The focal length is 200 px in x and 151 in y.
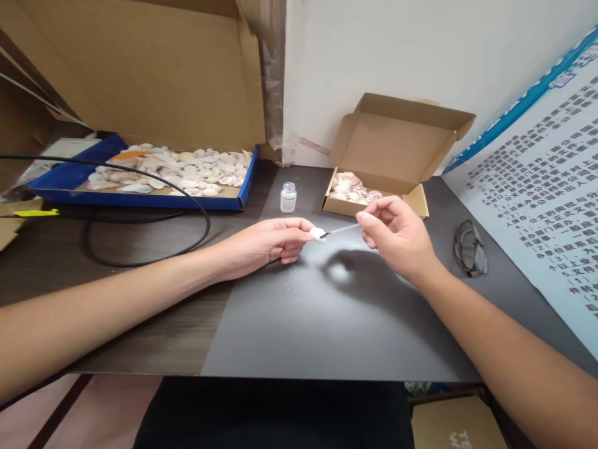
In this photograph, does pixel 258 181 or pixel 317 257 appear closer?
pixel 317 257

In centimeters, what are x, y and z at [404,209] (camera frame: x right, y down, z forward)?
(11.6, -2.1, 20.4)

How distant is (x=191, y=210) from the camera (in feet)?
1.041

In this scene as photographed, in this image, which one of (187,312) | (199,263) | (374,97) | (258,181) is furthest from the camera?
(258,181)

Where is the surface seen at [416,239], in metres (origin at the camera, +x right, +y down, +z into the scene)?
(0.119, 0.020, 0.188)

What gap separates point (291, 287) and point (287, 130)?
351 mm

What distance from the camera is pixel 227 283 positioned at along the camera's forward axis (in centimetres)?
24.6

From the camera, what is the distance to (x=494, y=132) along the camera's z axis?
0.339 metres

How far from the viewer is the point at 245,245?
0.194m

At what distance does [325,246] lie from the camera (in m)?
0.290

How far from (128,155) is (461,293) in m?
0.571

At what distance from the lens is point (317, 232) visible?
0.235 metres

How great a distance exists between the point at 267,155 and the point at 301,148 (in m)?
0.089

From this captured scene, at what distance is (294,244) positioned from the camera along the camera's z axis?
227 mm

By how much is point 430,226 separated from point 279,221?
1.136ft

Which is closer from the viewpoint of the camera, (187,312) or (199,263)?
(199,263)

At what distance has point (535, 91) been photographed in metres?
0.277

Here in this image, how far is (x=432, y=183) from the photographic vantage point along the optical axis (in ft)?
1.550

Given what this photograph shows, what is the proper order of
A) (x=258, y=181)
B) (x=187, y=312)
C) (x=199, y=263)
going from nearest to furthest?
(x=199, y=263) → (x=187, y=312) → (x=258, y=181)

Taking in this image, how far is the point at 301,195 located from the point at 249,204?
9.7cm

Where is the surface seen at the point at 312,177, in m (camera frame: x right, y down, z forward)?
(0.031, -0.131, 0.413)

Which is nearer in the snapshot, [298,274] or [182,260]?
[182,260]

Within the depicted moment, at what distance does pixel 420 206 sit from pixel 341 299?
241mm
